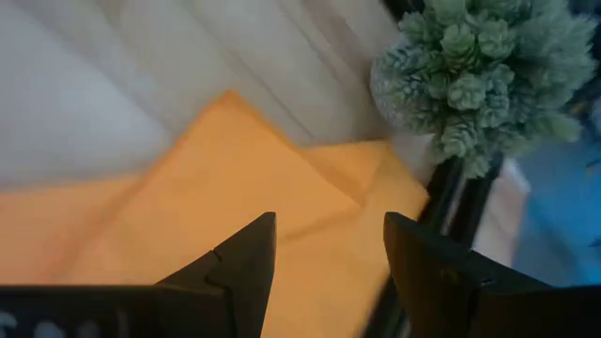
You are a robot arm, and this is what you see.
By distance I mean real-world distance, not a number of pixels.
Straight-line distance, point (299, 27) to point (354, 283): 20.9 centimeters.
Between point (469, 138) and point (321, 123), the object deeper in the scene is point (321, 123).
Point (299, 27) has a depth from the camera of 24.4 centimeters.
The distance from the camera to point (177, 264) comes out to 16.7 centimeters.
The estimated depth of point (346, 161) from the camera is 24.7 centimeters.
The range from the camera to point (284, 87) is 23.0 centimeters.
